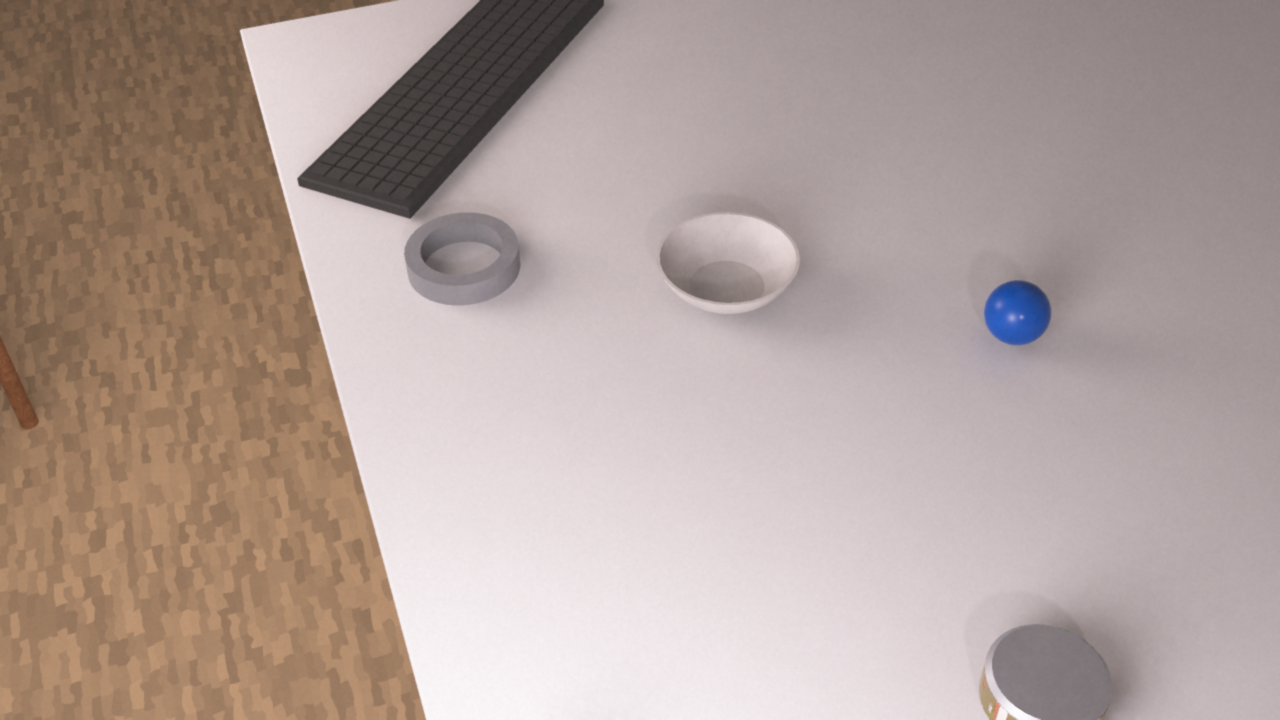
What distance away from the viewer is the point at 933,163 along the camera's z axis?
143.0 cm

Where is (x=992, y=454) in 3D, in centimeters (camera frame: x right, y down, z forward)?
(28.6, 7.7, 114.9)

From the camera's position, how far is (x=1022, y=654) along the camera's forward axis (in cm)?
97.2

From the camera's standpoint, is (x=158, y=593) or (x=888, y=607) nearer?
(x=888, y=607)

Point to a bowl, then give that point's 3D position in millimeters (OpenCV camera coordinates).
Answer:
(727, 261), at (82, -92, 1319)

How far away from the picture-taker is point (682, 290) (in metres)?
1.280

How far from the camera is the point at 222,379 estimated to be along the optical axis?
7.703ft

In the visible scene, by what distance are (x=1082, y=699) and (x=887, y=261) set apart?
1.633 feet

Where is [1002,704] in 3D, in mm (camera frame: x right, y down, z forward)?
(243, 231, 948)

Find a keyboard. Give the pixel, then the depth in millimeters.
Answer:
(446, 103), 1488 millimeters

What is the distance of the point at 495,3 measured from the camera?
5.353 feet

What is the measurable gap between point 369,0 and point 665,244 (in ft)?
7.038

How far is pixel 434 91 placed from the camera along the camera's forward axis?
1505 mm

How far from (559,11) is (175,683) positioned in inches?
41.22

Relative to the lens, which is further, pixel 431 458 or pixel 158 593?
pixel 158 593

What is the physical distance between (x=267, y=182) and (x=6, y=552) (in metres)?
0.920

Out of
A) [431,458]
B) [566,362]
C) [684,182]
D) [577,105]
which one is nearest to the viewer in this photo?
[431,458]

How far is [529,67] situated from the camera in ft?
5.054

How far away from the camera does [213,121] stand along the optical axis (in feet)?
9.447
